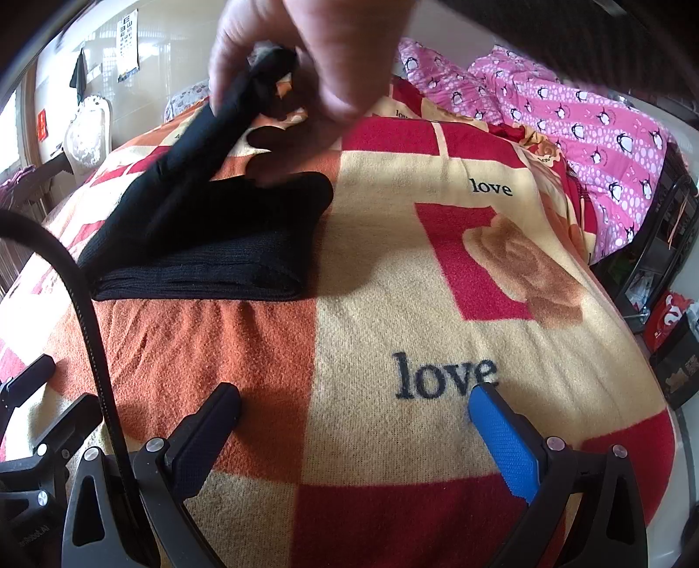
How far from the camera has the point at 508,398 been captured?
0.106 meters

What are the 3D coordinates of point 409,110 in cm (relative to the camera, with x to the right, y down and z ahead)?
(18.4, -63.9, 67.7)

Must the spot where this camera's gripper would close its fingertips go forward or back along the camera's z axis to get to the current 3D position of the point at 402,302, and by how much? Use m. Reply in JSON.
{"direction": "forward", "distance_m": 0.021}

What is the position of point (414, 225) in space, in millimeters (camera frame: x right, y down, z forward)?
(52, -71, 213)

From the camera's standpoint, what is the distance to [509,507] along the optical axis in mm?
71

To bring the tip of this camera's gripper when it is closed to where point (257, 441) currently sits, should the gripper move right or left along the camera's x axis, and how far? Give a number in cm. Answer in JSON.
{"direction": "left", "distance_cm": 3.9}

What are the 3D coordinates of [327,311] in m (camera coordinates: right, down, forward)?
(-0.013, 0.001, 0.146)

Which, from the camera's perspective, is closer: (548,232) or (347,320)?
(347,320)

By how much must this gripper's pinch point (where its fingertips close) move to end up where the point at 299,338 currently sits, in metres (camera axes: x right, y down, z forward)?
(-0.027, -0.022, 0.004)

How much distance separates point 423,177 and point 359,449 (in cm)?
28.4

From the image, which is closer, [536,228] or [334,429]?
[334,429]

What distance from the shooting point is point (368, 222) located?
0.215m

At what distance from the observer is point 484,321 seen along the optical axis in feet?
0.457

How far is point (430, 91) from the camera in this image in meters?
0.697

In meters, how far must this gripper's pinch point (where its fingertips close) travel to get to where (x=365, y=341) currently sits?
0.022

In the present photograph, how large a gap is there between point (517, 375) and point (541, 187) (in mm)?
367

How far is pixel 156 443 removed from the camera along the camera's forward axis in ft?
0.202

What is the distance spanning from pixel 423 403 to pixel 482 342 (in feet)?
0.160

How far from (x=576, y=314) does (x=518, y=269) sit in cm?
5.7

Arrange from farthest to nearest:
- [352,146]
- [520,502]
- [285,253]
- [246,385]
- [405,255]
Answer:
[352,146], [405,255], [285,253], [246,385], [520,502]

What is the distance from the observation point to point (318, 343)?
131 mm

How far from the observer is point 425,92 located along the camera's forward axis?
69.6 centimetres

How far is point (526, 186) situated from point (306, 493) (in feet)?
1.189

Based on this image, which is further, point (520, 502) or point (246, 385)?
point (246, 385)

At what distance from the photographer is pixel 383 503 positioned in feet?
0.261

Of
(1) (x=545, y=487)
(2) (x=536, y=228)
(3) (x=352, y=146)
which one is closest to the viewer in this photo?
(1) (x=545, y=487)

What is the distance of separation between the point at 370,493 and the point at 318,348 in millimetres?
71
